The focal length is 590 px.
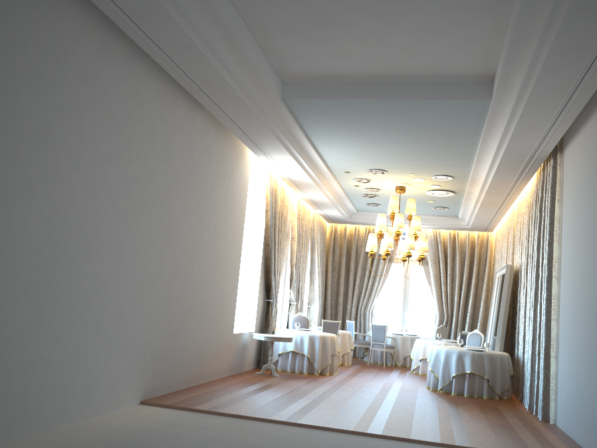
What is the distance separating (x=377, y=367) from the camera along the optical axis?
1506 cm

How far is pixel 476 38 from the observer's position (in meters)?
6.73

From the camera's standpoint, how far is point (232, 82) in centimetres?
746

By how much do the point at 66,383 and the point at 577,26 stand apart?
19.4 feet

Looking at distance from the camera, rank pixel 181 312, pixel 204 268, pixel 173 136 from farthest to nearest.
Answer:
1. pixel 204 268
2. pixel 181 312
3. pixel 173 136

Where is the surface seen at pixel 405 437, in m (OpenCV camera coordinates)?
(1.23, 2.44, 6.74)

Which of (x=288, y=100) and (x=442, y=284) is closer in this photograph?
(x=288, y=100)

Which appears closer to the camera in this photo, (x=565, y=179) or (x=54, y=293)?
(x=54, y=293)

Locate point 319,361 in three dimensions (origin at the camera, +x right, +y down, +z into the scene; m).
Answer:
(0.43, 2.86, 12.22)

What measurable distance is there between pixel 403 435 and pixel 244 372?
5144 mm

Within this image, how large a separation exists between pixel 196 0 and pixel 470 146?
231 inches

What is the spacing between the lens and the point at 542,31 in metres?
5.58

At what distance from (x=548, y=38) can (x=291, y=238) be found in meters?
9.68

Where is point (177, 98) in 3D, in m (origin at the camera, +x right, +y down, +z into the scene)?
(-1.65, -1.72, 8.03)

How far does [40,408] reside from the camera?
5.51 metres

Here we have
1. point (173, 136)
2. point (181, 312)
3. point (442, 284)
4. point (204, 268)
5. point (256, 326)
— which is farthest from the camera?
point (442, 284)

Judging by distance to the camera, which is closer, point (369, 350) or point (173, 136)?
point (173, 136)

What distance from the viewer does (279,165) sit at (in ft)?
37.9

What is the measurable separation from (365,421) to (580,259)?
3.52 metres

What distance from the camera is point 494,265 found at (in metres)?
17.0

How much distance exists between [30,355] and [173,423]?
1.89 metres

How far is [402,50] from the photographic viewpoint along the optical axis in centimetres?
721

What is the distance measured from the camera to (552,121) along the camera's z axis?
7752mm
